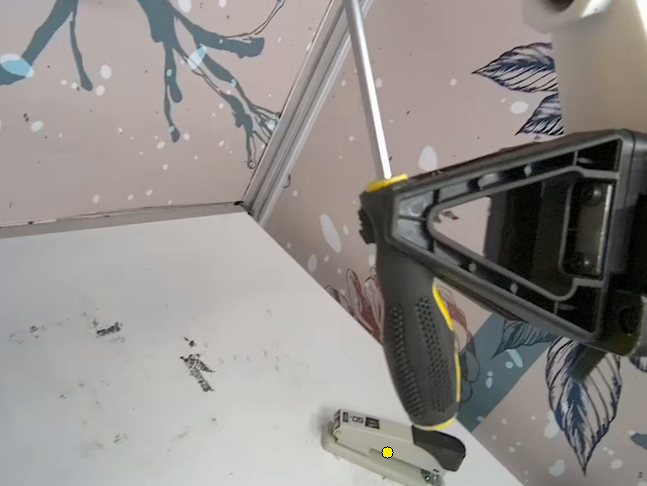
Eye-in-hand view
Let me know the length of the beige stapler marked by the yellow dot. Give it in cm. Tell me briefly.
It comes to about 14 centimetres.
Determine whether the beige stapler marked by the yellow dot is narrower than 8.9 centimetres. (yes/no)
Yes.
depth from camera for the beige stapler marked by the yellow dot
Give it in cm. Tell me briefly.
Maybe 49 centimetres.
